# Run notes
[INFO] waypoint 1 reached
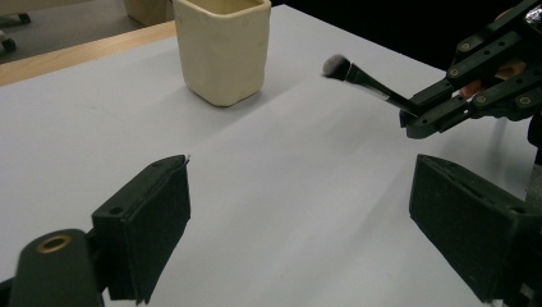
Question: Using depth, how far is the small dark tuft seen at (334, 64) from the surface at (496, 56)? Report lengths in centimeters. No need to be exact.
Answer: 14 centimeters

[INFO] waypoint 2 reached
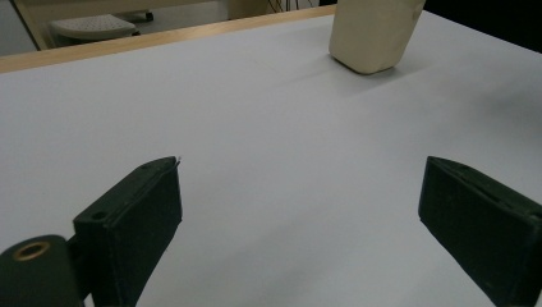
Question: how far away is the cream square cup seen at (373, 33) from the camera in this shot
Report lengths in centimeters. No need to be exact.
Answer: Around 31 centimeters.

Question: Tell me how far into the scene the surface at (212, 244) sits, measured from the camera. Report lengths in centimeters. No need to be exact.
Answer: 18 centimeters from the camera.

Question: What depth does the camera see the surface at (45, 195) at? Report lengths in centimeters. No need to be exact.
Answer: The camera is 19 centimeters from the surface at (45, 195).

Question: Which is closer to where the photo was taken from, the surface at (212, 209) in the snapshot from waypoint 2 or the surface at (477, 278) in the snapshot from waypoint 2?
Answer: The surface at (477, 278) in the snapshot from waypoint 2, it seems.

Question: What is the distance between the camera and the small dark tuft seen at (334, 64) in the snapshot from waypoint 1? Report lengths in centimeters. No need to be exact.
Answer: 13 centimeters or so.

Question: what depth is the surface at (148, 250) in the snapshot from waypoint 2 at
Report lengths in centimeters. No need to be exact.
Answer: Roughly 7 centimeters.

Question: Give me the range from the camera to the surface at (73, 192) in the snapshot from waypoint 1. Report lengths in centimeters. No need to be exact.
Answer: 23 centimeters, roughly.

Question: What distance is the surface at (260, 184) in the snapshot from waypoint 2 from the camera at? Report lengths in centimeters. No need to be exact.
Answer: Somewhere near 22 centimeters.

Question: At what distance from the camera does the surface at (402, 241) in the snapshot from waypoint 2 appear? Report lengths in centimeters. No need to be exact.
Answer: Somewhere near 19 centimeters.

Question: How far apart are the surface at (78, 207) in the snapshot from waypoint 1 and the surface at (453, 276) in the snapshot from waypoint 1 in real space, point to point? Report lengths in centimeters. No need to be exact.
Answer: roughly 30 centimeters

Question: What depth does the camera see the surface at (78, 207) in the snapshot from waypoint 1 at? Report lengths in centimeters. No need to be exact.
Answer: It's roughly 22 centimeters from the lens.

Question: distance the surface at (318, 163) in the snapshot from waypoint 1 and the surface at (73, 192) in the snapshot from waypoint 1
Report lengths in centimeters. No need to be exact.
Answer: About 22 centimeters apart.

